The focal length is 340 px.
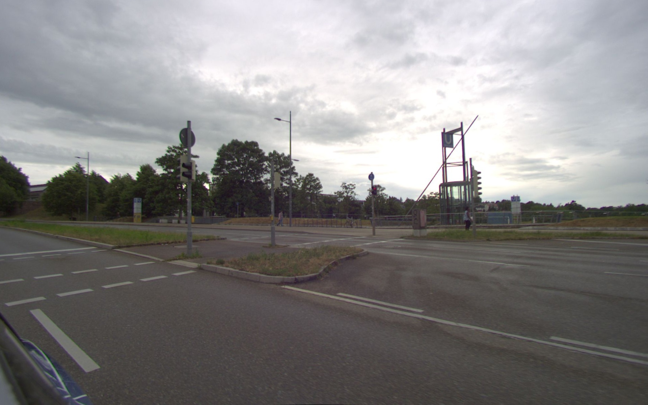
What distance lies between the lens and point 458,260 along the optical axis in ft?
34.6

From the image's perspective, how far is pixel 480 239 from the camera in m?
17.6

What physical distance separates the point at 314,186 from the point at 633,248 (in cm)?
5674

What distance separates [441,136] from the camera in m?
39.0

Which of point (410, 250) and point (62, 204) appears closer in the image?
point (410, 250)

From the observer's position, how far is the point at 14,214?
68.5 meters

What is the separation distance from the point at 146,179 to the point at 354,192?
1617 inches

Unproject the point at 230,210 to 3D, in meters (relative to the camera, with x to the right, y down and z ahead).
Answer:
(-14.38, 1.40, 54.45)

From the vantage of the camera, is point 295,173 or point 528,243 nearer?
point 528,243

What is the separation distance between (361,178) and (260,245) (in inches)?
291

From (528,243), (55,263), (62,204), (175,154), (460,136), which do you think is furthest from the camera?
(62,204)

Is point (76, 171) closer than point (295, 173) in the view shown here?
No

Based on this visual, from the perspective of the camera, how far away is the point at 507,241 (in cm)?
1739

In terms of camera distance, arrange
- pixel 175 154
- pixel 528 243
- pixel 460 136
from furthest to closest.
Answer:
pixel 175 154
pixel 460 136
pixel 528 243

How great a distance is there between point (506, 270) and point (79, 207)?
77.4m

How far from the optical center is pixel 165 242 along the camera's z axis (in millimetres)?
16612

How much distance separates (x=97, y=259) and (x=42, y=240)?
12.7 meters

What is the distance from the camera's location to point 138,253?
12.5m

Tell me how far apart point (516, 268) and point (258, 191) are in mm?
57919

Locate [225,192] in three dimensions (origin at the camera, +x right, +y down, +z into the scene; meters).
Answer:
(-15.87, -1.53, 57.51)

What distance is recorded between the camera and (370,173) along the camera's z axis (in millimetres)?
19860

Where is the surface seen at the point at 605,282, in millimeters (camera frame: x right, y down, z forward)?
(6025, 1656, 7068)

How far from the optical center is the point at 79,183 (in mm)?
59227
